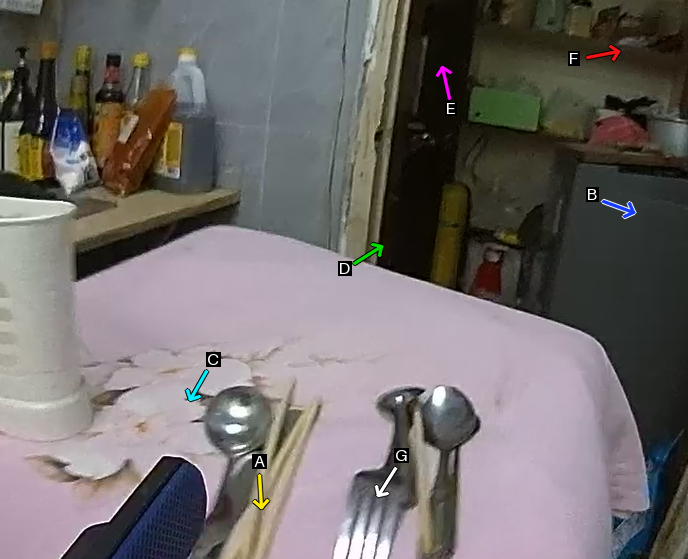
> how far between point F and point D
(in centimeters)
146.0
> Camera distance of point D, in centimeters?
107.8
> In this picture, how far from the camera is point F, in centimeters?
187.2
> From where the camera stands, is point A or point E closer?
point A
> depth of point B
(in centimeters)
115.2
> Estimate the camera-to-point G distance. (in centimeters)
27.5
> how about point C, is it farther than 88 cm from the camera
no
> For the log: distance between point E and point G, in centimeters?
163.8
